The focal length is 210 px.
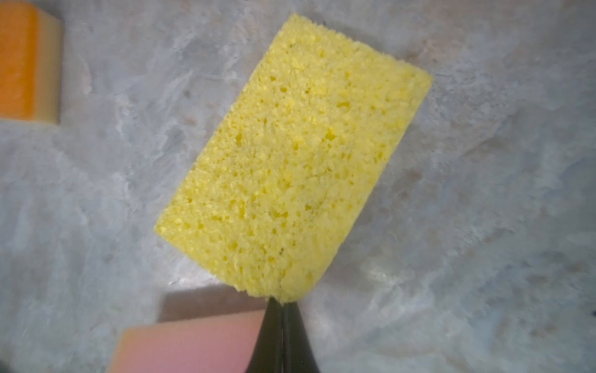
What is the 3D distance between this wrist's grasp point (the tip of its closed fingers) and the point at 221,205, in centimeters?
5.0

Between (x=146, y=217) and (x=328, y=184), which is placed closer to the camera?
(x=328, y=184)

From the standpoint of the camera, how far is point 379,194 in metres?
0.121

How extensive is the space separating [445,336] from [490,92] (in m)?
0.127

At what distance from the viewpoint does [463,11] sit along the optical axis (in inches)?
4.37

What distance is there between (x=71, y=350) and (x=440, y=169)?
0.284 meters

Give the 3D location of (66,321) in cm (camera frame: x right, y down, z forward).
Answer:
(-16.6, 9.8, 16.0)

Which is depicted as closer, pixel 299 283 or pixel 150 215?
pixel 299 283

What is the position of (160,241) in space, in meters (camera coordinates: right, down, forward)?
(-0.084, 0.035, 0.145)

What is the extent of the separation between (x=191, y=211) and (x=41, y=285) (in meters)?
0.173

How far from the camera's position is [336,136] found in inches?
3.68

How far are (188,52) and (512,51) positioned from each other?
7.25 inches

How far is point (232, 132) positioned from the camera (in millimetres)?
101

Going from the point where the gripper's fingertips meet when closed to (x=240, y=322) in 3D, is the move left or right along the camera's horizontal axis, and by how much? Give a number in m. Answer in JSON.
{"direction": "left", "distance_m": 0.021}

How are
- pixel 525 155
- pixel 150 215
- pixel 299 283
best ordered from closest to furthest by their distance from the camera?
1. pixel 299 283
2. pixel 525 155
3. pixel 150 215

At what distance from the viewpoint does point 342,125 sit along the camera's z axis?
9.4cm

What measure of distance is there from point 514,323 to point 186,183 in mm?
185

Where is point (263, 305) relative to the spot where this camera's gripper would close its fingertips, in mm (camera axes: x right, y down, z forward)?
(-11, 21, 39)

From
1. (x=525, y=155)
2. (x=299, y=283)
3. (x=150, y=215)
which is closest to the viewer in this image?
(x=299, y=283)

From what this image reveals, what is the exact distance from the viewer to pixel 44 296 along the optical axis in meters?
0.163

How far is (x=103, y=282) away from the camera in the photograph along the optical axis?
15.4cm

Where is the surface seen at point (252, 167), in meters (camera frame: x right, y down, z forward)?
(-0.014, -0.008, 0.096)

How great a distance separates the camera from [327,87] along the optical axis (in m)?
0.098

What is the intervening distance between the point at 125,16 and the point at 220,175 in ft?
0.455

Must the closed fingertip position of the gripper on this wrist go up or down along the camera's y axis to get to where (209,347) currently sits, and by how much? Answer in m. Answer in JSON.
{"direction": "down", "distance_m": 0.026}

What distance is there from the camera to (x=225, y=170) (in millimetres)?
98

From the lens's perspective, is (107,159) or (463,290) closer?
(463,290)
